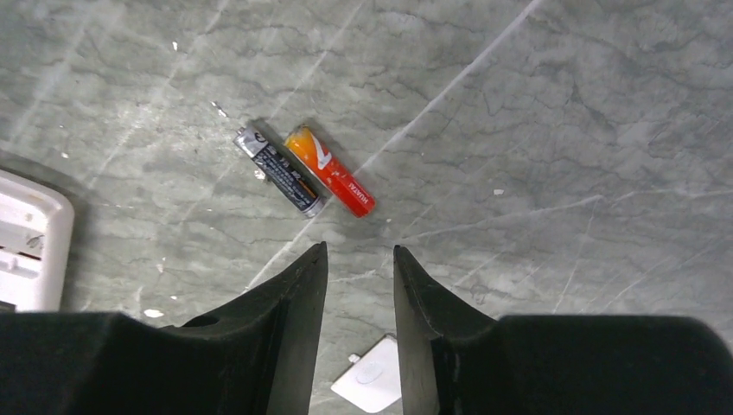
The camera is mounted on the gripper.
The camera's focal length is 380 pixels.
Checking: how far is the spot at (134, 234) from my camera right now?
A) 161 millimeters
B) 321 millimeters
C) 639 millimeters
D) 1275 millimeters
A) 161 millimeters

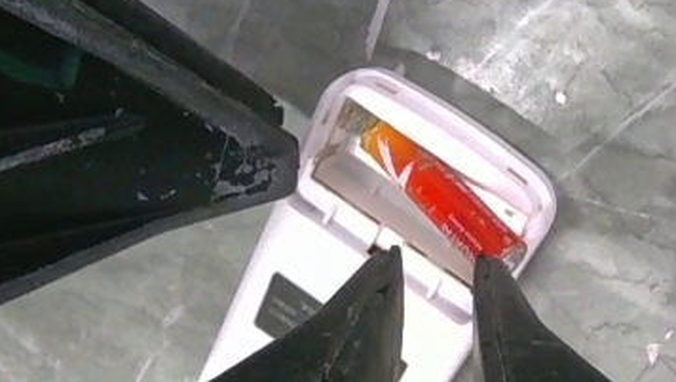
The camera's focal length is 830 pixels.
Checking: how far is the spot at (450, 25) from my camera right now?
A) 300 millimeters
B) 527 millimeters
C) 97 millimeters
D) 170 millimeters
D) 170 millimeters

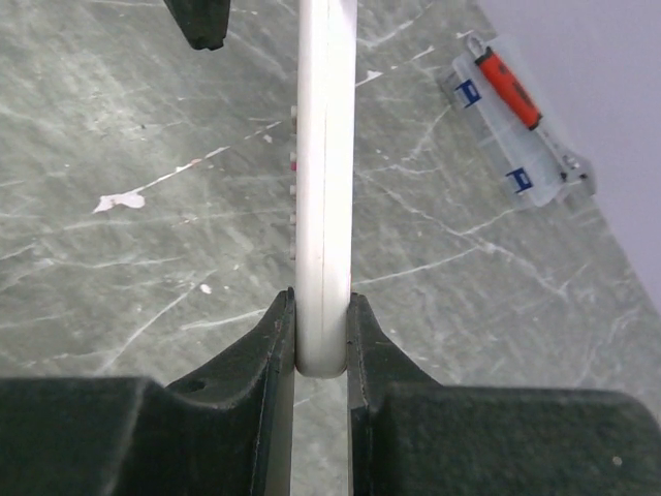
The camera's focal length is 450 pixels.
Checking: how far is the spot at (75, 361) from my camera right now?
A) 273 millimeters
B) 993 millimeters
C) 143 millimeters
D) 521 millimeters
A) 273 millimeters

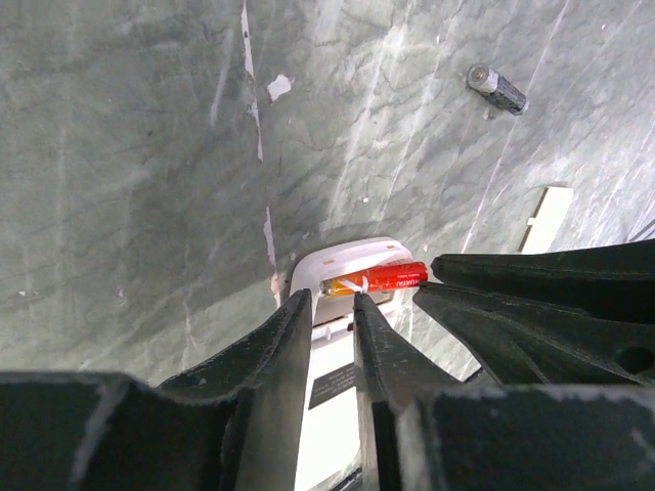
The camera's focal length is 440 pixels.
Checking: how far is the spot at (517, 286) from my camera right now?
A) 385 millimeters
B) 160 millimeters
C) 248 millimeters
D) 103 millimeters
B) 160 millimeters

